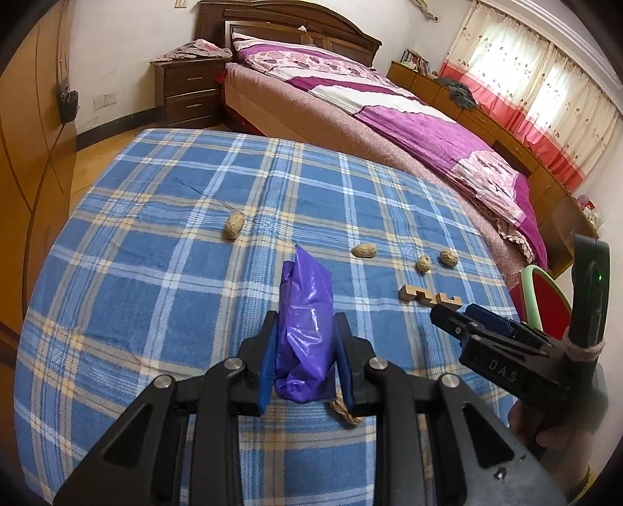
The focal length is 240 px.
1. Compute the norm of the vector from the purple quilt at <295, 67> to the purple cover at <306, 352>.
Roughly 1590 mm.
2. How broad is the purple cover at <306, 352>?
Roughly 26 mm.
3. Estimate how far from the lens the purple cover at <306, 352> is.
Roughly 96 mm.
